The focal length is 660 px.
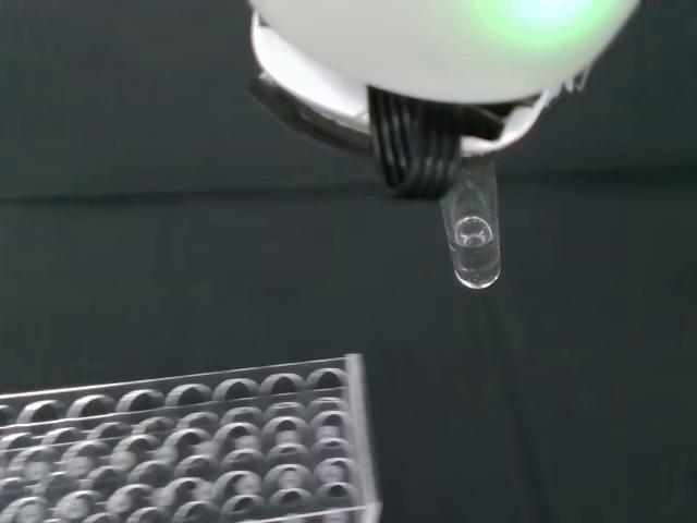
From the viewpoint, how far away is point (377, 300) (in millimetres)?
467

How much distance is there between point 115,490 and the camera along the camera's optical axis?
37.8cm

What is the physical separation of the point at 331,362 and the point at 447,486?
103 mm

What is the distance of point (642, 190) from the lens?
0.54m

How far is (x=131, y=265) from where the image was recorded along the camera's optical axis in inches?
18.86

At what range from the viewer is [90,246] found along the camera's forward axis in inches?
19.21

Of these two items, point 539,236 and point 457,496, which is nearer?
point 457,496

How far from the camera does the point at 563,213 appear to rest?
52.2 cm

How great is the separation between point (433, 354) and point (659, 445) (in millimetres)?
146

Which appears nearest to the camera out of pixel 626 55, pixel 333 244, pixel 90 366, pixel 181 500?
pixel 181 500

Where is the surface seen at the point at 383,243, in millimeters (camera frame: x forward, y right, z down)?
(498, 24, -14)

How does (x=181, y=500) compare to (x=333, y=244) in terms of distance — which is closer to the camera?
(x=181, y=500)

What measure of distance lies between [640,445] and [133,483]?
30.2 cm

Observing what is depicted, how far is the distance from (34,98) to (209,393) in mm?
337

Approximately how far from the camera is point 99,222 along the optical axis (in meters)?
0.50

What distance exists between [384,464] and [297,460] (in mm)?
52

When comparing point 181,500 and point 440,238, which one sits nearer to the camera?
point 181,500

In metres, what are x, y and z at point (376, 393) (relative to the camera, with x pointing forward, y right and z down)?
(0.424, 0.016, 0.084)

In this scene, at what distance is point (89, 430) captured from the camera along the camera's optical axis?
39.9 cm

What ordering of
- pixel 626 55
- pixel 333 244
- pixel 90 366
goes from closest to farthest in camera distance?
pixel 90 366 → pixel 333 244 → pixel 626 55

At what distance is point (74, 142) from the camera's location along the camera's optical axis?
0.55m

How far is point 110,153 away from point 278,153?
0.14 m

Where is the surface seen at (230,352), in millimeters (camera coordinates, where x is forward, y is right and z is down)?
(439, -80, 59)
